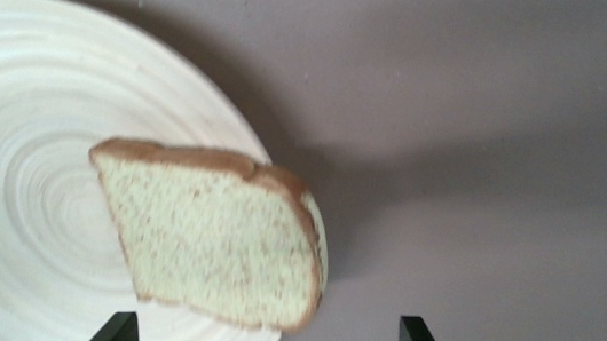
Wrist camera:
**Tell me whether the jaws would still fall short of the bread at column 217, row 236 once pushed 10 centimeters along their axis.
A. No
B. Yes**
A

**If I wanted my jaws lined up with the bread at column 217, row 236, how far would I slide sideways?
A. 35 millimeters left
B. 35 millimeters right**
A

